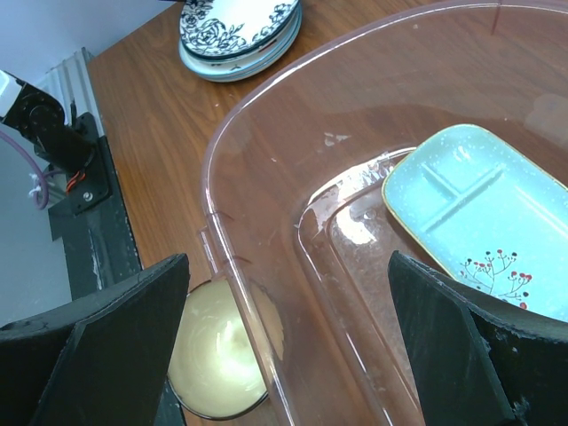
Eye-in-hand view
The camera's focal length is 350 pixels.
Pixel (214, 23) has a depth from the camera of 56 cm.
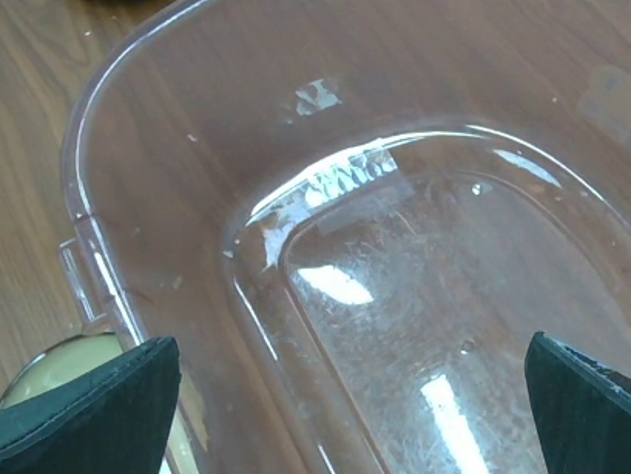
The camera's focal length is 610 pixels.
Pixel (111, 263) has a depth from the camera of 28 cm.
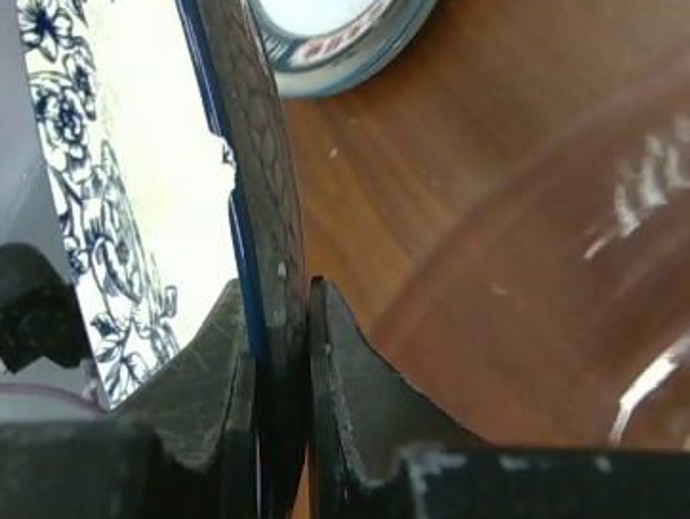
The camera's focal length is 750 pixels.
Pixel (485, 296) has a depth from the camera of 42 cm.
